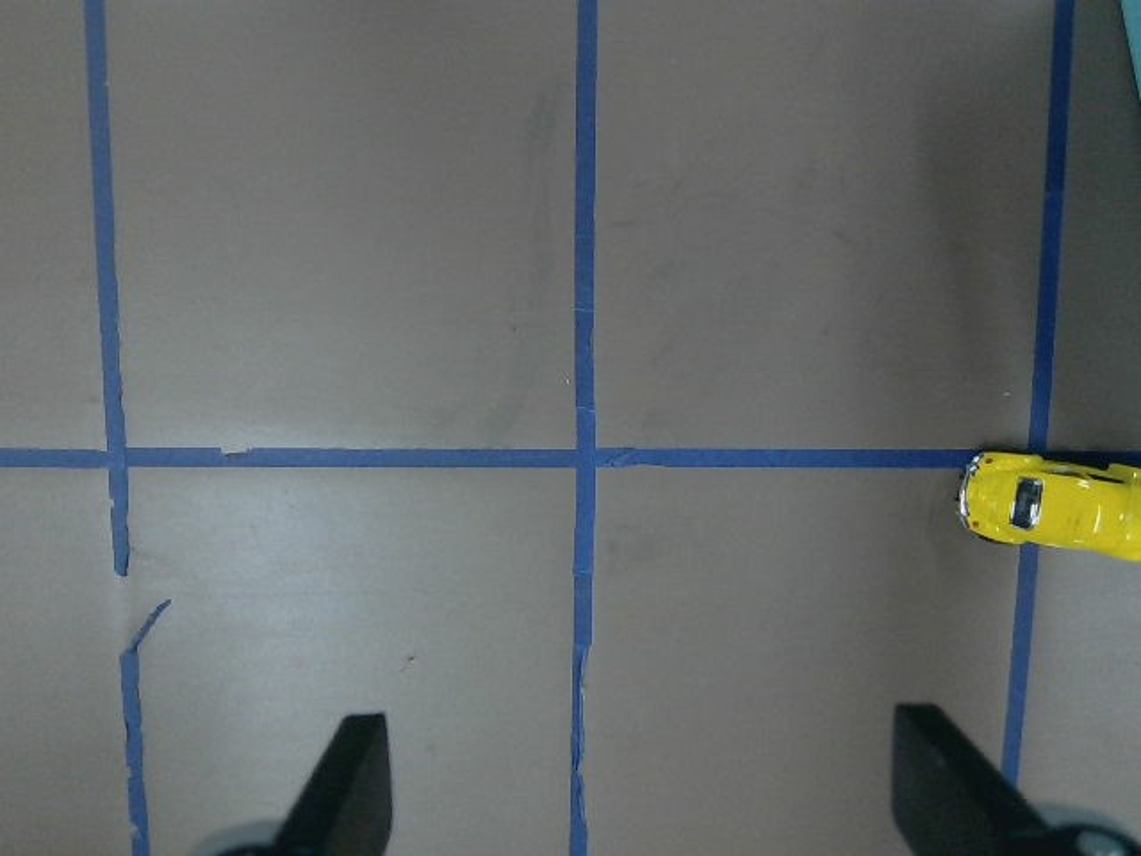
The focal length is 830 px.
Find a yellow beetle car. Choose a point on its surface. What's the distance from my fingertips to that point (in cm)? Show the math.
Where the fingertips would meet: at (635, 728), depth ~ 16.0 cm
Yellow beetle car: at (1017, 498), depth ~ 42.0 cm
Forward = object depth - fingertip depth = 42.0 - 16.0 = 26.0 cm
Right of the fingertips ~ 21.3 cm
Down from the fingertips ~ -2.3 cm
Total distance = sqrt(forward**2 + right**2 + down**2) = sqrt(26.0**2 + 21.3**2 + (-2.3)**2) = 33.7 cm
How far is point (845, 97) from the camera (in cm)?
41.8
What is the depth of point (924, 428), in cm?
44.2
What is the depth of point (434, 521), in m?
0.444
